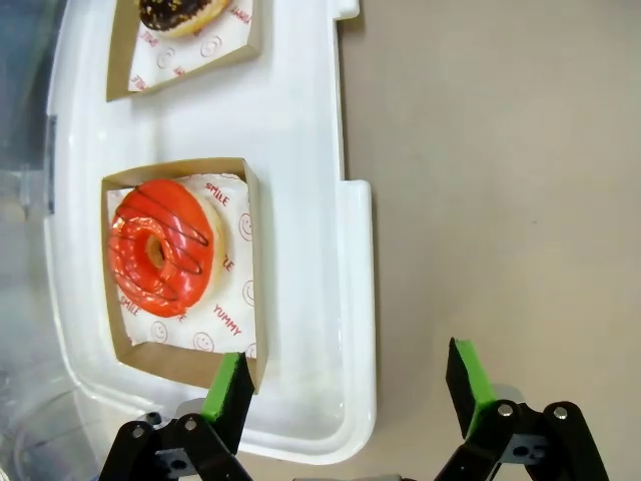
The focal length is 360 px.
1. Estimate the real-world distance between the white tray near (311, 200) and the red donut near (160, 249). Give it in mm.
109
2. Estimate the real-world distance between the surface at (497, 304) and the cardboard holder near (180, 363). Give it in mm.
219
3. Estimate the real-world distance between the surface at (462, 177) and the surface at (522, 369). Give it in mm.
123
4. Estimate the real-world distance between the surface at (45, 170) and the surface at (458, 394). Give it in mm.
371
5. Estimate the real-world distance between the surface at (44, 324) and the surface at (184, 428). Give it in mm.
303
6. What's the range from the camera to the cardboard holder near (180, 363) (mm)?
244
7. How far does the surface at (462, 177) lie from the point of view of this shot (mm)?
194
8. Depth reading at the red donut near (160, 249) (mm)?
231
